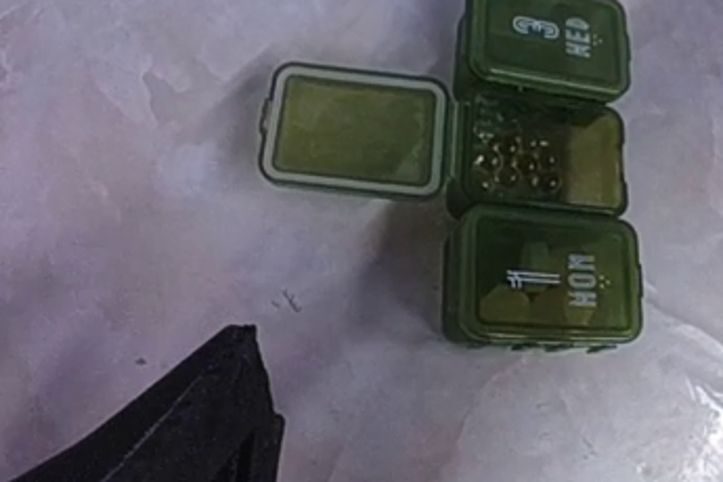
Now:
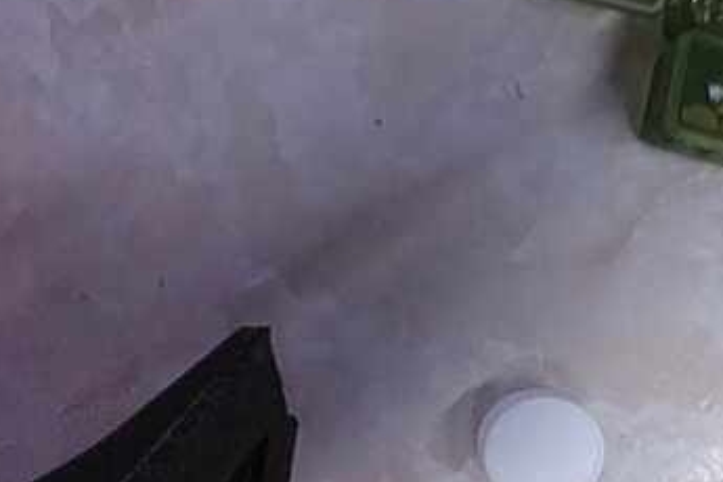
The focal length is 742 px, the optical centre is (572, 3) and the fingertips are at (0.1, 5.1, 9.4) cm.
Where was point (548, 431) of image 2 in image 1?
out of view
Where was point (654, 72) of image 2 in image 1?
[445, 258]
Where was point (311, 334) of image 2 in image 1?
out of view
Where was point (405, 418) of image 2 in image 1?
out of view
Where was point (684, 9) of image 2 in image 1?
[464, 184]
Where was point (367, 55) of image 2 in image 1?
[115, 283]
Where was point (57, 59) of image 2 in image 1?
out of view
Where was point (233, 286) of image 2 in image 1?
out of view
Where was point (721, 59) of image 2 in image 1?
[518, 235]
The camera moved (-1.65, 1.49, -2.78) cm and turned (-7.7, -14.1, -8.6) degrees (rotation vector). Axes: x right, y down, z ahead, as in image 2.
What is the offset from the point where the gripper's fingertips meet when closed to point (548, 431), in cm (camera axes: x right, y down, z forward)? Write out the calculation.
Match in image 1: out of view, so can't triangulate
Estimated depth ≈ 15.1 cm
Right of the camera ≈ -0.5 cm
Down from the camera ≈ 9.8 cm
From the fingertips = (right, down, depth) − fingertips = (-0.5, 9.8, 15.1) − (0.1, 5.1, 9.4) = (-0.6, 4.7, 5.7) cm
Is that point where the fingertips would close? no
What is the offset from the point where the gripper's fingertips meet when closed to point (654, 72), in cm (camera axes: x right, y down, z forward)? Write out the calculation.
Match in image 1: (445, 258)
Lens distortion: too large to triangulate
Estimated depth ≈ 19.3 cm
Right of the camera = (x − centre x) × depth ÷ focal length = (654 − 572) × 19.3 ÷ 742 = 2.1 cm
Down from the camera = (y − centre y) × depth ÷ focal length = (72 − 3) × 19.3 ÷ 742 = 1.8 cm
From the fingertips = (right, down, depth) − fingertips = (2.1, 1.8, 19.3) − (0.1, 5.1, 9.4) = (2.0, -3.3, 9.9) cm
Is that point where the fingertips would close? no
